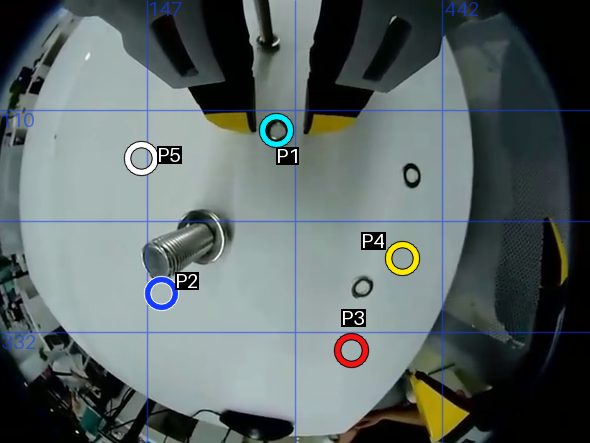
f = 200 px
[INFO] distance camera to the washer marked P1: 12.4 centimetres
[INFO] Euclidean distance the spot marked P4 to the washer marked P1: 13.6 centimetres
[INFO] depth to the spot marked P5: 12.6 centimetres
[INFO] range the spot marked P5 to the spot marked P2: 12.1 centimetres
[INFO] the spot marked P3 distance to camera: 14.8 centimetres
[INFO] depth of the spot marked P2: 14.1 centimetres
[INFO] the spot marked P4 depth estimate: 13.5 centimetres
